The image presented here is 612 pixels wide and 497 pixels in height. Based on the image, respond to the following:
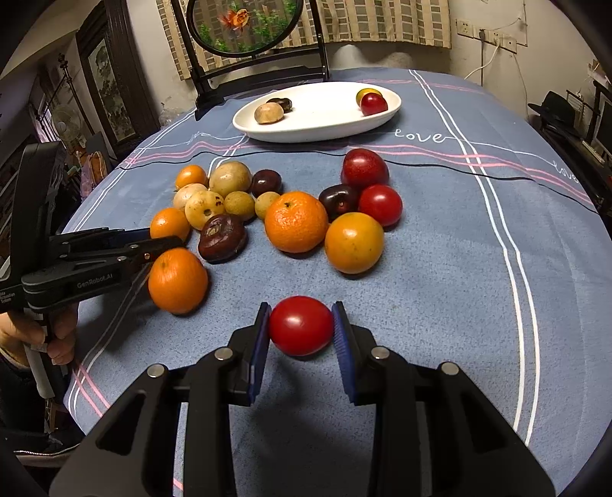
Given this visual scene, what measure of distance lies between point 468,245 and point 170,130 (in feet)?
2.119

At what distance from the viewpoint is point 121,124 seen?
1.168 metres

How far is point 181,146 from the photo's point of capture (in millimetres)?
378

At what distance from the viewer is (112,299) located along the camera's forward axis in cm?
17.3

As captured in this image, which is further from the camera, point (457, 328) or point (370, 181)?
point (370, 181)

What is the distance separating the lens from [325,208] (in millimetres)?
174

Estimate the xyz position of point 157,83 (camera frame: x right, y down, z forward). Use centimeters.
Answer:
(-101.4, -115.7, 108.9)

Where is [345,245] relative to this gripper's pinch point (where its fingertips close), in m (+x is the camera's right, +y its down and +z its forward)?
(0.023, -0.039, 0.003)

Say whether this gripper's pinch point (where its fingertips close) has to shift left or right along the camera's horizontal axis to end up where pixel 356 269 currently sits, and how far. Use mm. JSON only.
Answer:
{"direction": "right", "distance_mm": 30}

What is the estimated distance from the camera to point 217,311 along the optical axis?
0.489 feet

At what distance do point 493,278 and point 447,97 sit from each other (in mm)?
391

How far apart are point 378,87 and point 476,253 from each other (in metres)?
0.333

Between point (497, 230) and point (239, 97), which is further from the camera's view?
point (239, 97)

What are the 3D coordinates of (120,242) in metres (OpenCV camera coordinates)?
(-0.169, -0.007, 0.170)

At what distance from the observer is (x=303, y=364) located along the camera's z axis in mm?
119

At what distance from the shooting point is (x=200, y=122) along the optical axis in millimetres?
471

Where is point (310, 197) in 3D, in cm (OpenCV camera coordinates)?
(0.5, -3.6, 15.9)

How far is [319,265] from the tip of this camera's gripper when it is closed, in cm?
4.1

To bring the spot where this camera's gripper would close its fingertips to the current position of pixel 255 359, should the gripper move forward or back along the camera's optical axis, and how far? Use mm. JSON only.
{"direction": "back", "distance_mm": 53}

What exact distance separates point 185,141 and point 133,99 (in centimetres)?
136.7

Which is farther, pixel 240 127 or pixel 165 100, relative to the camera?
pixel 165 100

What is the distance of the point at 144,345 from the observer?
0.138 meters

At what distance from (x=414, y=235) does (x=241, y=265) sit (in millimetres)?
130

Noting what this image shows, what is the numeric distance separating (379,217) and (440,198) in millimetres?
72

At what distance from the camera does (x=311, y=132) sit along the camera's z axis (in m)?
0.233

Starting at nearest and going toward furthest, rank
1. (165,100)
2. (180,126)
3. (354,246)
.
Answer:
(354,246), (180,126), (165,100)

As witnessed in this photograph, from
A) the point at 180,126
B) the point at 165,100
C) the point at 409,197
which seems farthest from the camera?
the point at 165,100
